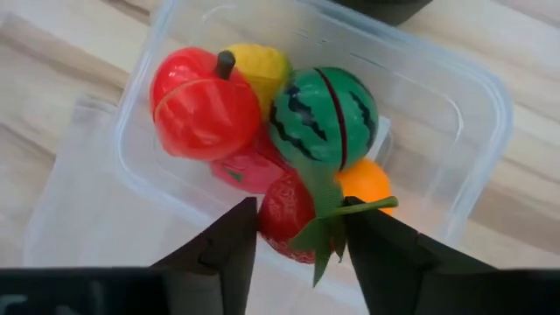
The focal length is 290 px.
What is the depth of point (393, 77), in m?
0.21
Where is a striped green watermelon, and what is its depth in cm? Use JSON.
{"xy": [324, 122], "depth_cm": 14.0}
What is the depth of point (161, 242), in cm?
23.5
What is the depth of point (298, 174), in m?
0.10
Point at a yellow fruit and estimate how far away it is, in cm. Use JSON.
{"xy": [263, 64], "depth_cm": 18.1}
